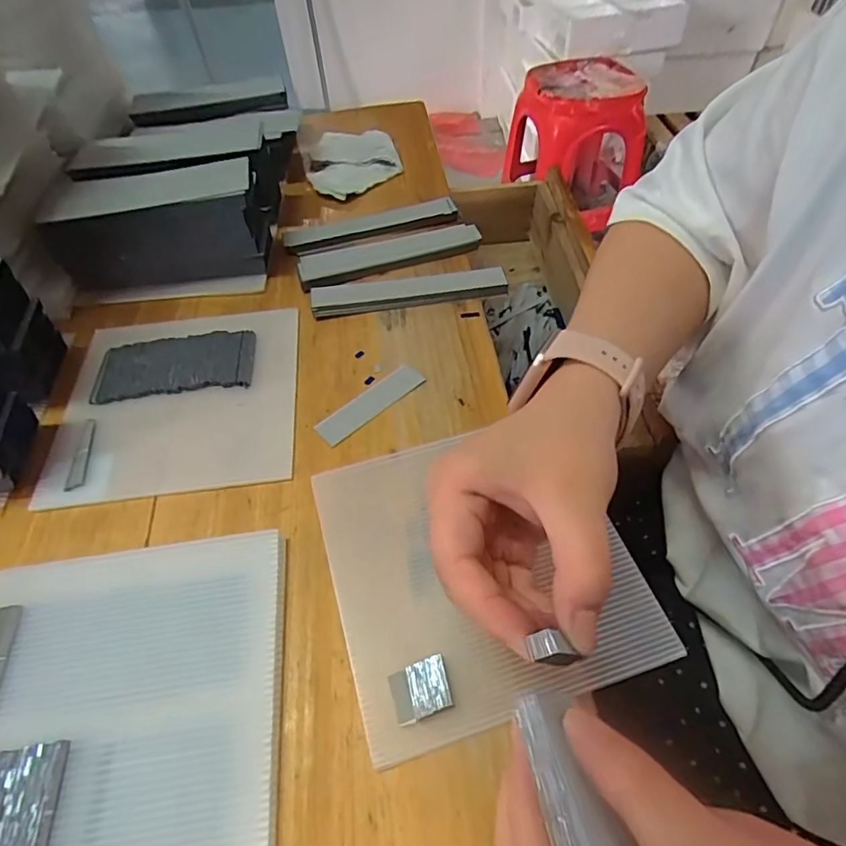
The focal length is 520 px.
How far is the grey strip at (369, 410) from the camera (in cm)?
35.3
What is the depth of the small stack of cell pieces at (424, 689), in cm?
24.3
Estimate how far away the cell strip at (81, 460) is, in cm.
33.6
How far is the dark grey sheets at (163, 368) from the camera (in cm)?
37.8
